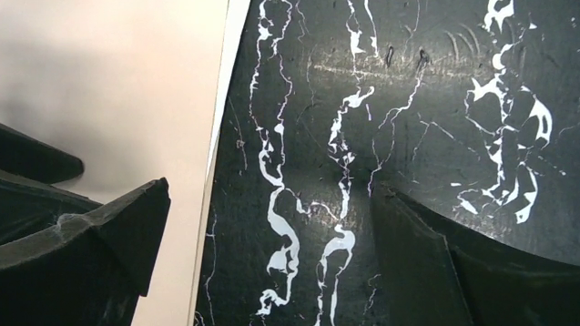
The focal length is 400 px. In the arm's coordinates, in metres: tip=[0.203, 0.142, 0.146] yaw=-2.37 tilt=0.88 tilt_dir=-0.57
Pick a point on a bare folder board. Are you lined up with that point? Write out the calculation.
Bare folder board: at (91, 10)
Going straight down, the gripper lands at: (323, 164)
Error right in the picture ≈ -0.183 m
Error up in the picture ≈ 0.120 m
Picture right, in the arm's axes = (cos(yaw), sin(yaw)) = (cos(-2.37), sin(-2.37)) = (-0.717, -0.697)
Picture up, in the arm's axes = (-sin(yaw), cos(yaw)) = (0.697, -0.717)
Move = error right × picture right + error up × picture up = -0.183 × (-0.717, -0.697) + 0.120 × (0.697, -0.717) = (0.215, 0.042) m
Target = tip + move = (0.203, 0.142) + (0.215, 0.042) = (0.418, 0.184) m
Distance to move = √(0.215² + 0.042²) = 0.219 m
Lined up (within 0.02 m)? 0.219 ≥ 0.02, so no
